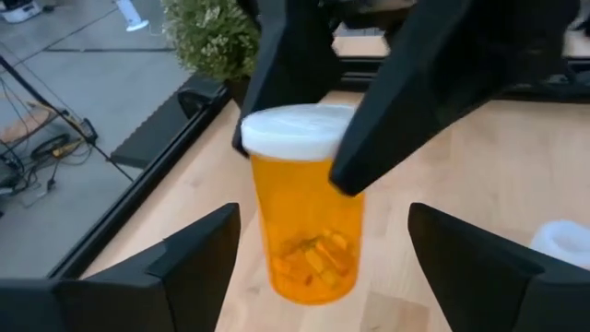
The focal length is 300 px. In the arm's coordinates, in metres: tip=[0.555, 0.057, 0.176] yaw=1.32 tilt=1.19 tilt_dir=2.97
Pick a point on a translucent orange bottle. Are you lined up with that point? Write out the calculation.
Translucent orange bottle: pixel (306, 217)
Going straight down, the gripper lands at: (325, 221)
Offset right in the image: about -0.004 m
Offset up in the image: about -0.009 m
Image right, in the arm's axes = (cos(yaw), sin(yaw)) = (cos(1.32), sin(1.32)) = (0.248, 0.969)
Image up, in the arm's axes = (-sin(yaw), cos(yaw)) = (-0.969, 0.248)
Move = offset right * image right + offset up * image up = -0.004 * (0.248, 0.969) + (-0.009) * (-0.969, 0.248) = (0.008, -0.006) m
Target = tip + move = (0.555, 0.057) + (0.008, -0.006) = (0.563, 0.051) m
Length of the move = sqrt(0.008^2 + (-0.006)^2) = 0.010 m
Lined up (within 0.02 m)? 0.010 < 0.02, so yes
